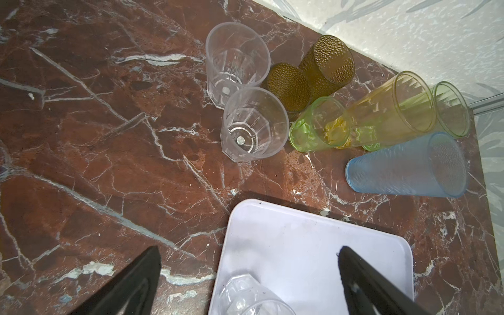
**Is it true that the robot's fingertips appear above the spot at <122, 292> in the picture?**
yes

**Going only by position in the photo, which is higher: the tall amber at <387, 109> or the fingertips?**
the tall amber at <387, 109>

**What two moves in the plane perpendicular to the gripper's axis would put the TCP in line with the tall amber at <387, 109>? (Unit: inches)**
right by 7.2 inches; up by 1.4 inches

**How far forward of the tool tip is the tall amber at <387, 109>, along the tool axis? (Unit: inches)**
around 6.8 inches

